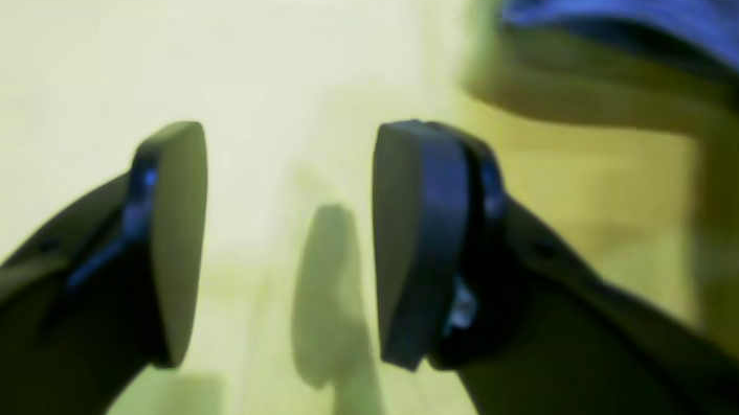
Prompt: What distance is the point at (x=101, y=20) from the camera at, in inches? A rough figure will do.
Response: 6 inches

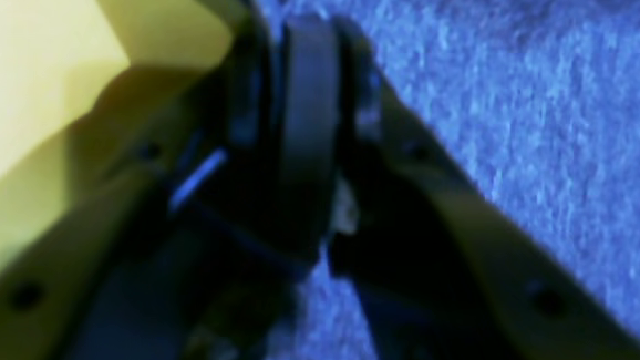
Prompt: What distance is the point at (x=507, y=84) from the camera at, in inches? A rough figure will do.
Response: 6 inches

